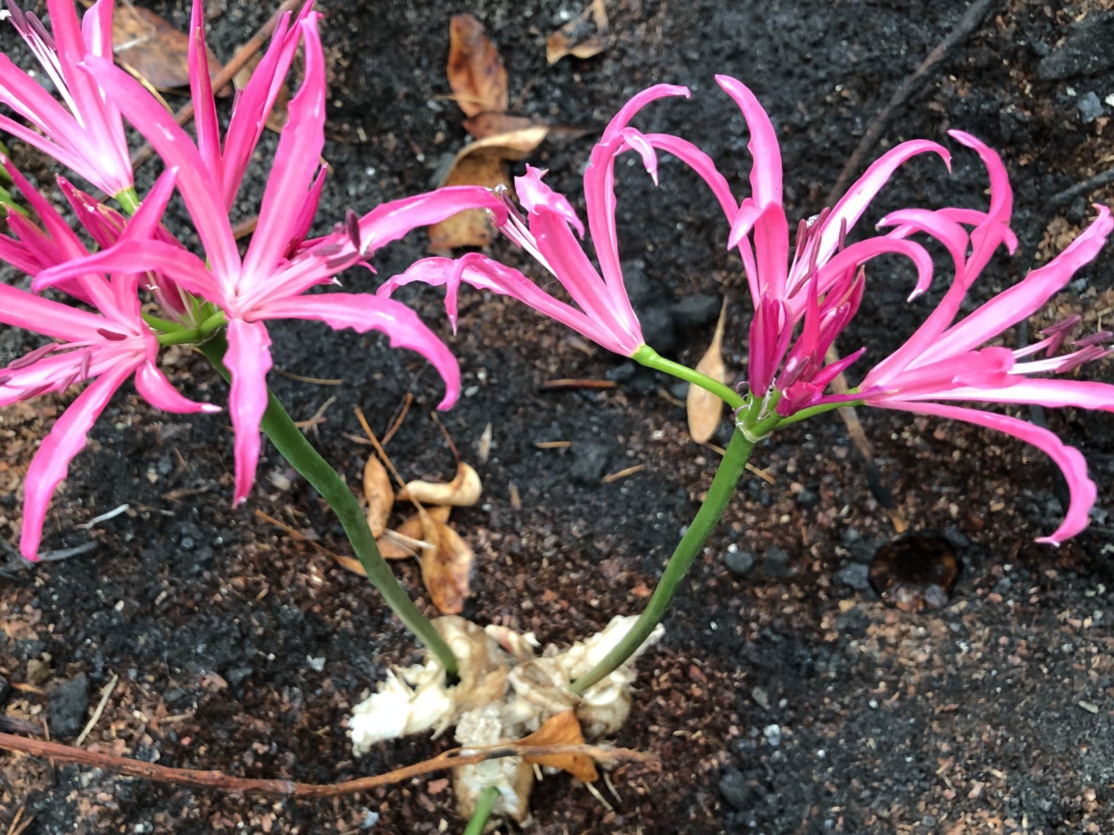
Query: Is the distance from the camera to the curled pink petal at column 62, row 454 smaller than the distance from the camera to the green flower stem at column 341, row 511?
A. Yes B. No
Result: A
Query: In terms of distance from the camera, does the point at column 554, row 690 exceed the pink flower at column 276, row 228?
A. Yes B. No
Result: A
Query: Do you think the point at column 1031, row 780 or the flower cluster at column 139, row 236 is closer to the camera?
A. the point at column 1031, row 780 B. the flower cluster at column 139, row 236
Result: B
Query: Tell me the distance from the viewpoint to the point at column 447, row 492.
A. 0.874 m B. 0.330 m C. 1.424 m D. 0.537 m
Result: D
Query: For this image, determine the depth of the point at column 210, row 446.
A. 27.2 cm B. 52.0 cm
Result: B
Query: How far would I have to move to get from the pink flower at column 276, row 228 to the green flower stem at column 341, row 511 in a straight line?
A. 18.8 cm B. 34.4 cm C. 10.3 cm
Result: C
